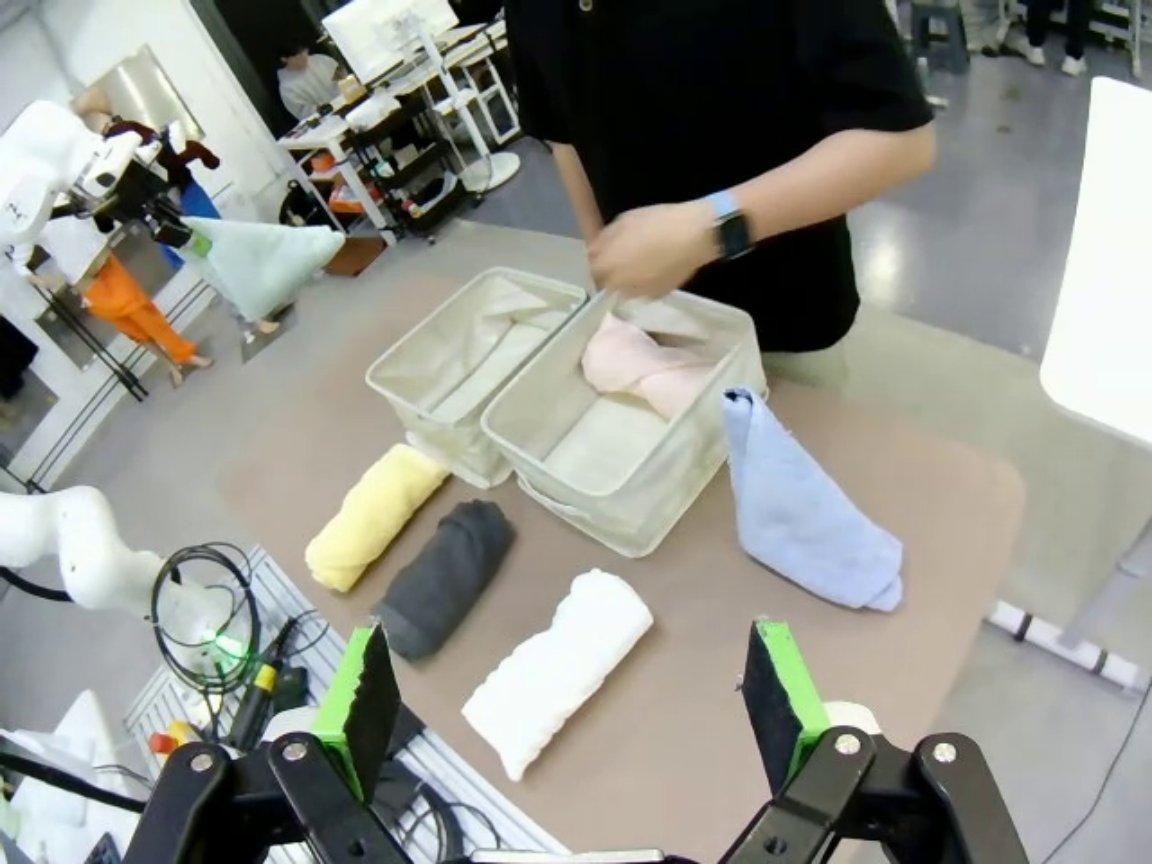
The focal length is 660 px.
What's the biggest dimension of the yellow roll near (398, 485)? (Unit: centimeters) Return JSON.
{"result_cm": 22.0}
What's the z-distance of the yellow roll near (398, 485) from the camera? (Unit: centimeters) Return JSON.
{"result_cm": 84.4}
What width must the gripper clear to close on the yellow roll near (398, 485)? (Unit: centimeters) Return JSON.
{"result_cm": 8.3}
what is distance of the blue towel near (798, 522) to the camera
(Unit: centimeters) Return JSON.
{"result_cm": 59.6}
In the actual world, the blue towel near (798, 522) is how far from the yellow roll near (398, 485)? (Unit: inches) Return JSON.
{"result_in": 20.1}
